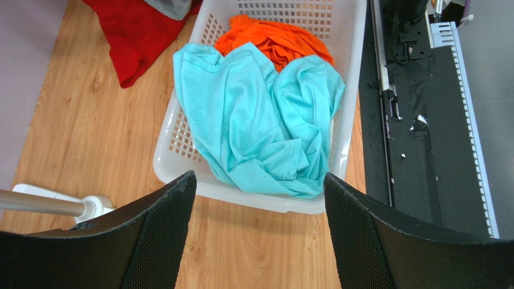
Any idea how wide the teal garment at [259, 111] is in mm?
~222 mm.
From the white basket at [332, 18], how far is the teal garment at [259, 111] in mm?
~225 mm.
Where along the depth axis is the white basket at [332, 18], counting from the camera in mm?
~442 mm.
